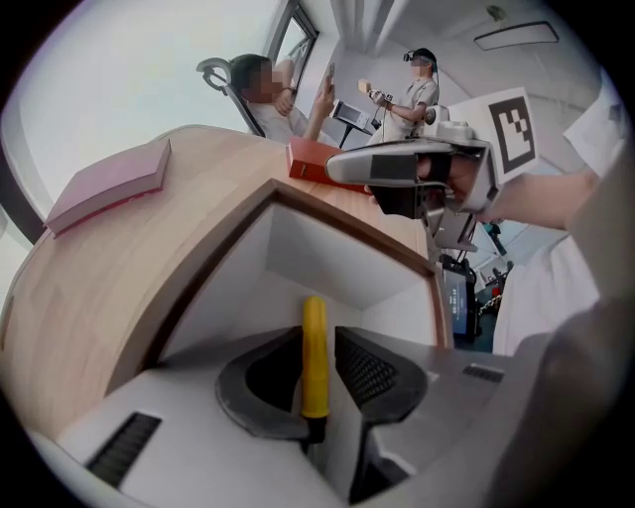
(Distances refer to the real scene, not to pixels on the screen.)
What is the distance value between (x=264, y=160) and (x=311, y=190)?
0.423ft

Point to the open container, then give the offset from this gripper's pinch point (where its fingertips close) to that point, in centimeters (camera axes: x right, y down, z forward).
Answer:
(326, 261), offset (0.0, -4.7, -0.2)

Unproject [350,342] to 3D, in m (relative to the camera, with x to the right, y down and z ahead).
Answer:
(0.019, 0.050, 0.076)

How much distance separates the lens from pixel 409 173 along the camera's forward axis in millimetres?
96

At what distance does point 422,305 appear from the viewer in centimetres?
8.3

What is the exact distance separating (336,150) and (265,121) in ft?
1.352

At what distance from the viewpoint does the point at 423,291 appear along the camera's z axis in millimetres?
87

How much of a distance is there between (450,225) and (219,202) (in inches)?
10.74

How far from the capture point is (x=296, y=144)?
291mm

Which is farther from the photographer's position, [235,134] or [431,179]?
[235,134]

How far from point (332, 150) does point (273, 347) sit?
0.428 meters

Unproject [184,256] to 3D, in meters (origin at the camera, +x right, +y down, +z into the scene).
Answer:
(-0.137, 0.003, 0.125)

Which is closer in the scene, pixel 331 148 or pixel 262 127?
pixel 331 148

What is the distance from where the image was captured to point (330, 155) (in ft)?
1.030

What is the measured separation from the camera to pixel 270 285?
139 mm

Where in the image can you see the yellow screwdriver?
(314,356)

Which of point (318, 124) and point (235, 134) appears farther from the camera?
point (318, 124)

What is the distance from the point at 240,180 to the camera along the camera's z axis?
215 mm

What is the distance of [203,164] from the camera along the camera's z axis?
8.30 inches
